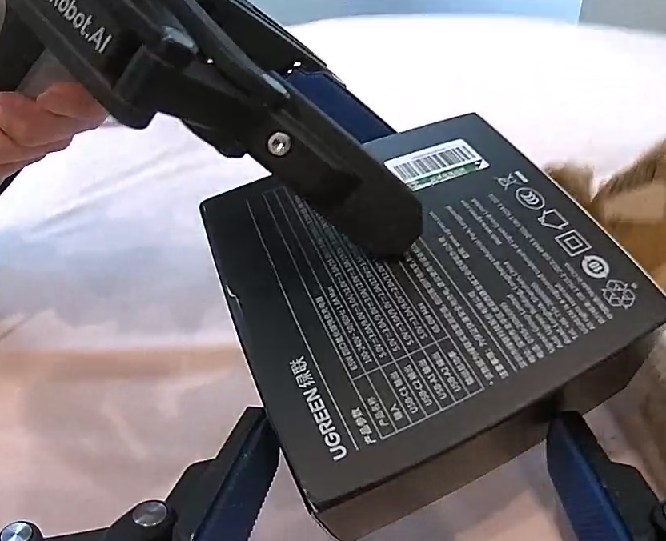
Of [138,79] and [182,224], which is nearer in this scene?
[138,79]

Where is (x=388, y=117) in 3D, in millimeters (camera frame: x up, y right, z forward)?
(129, 45, 399)

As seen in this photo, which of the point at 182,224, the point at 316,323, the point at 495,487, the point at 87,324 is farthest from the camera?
the point at 182,224

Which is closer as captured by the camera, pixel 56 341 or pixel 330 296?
pixel 330 296

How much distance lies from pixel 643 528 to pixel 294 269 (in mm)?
95

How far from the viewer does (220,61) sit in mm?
87

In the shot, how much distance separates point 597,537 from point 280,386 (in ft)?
0.237

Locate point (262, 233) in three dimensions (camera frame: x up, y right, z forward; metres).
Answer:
(0.010, -0.019, 0.130)

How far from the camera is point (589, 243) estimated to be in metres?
0.109

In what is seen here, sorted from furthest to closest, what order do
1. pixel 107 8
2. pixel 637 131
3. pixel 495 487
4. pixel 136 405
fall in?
pixel 637 131, pixel 136 405, pixel 495 487, pixel 107 8

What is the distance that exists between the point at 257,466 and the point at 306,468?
15mm

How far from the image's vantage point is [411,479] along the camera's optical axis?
0.091 metres

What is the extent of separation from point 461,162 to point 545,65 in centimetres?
48.1

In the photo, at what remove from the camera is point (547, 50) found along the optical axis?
54.8 centimetres

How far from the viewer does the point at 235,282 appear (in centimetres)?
12.3

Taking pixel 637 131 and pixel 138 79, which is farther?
pixel 637 131

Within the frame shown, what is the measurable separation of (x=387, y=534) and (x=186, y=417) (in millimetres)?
99

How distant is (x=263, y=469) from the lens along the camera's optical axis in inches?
4.09

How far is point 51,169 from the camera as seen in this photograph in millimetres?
376

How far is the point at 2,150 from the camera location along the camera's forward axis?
5.54 inches

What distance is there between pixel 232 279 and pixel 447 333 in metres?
0.055

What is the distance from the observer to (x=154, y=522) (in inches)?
2.92

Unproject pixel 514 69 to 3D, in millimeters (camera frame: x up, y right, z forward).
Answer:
(226, 196, 489)
